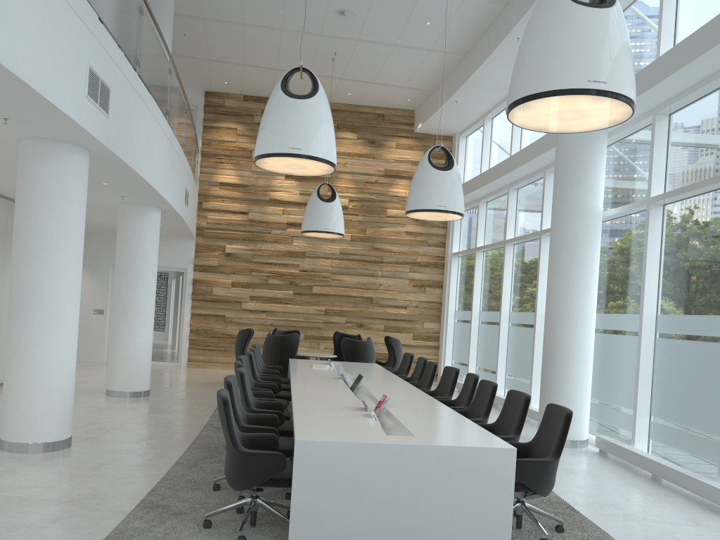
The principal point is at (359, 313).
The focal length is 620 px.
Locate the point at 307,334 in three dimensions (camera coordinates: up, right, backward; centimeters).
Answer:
(-52, -129, -1530)

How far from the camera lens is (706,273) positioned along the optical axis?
21.7ft

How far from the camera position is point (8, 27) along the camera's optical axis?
424 centimetres

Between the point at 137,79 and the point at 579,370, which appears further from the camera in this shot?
the point at 579,370

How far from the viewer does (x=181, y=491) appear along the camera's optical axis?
5165 millimetres

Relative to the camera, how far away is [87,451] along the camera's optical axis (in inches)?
250

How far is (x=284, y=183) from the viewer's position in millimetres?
15238

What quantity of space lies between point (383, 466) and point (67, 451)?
3.81 meters

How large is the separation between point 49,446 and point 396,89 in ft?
35.9

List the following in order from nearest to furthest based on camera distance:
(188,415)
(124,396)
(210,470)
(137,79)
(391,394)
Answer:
(210,470) < (391,394) < (137,79) < (188,415) < (124,396)

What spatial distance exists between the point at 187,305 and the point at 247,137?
434cm

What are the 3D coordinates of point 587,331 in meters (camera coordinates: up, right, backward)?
(-0.24, 2.99, -8.20)

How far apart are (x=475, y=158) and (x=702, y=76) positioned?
820 centimetres

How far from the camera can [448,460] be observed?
4.17 m

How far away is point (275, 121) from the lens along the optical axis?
6257mm

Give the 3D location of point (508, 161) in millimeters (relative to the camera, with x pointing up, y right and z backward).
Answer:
(2757, 2700, -11321)

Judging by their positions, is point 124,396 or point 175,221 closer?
point 124,396

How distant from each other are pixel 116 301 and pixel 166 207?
1.71 meters

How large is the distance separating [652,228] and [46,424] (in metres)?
7.09

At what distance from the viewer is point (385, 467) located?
412 cm

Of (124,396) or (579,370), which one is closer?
(579,370)

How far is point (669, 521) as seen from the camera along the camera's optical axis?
17.3 ft

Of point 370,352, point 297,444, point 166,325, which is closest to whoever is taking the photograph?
point 297,444
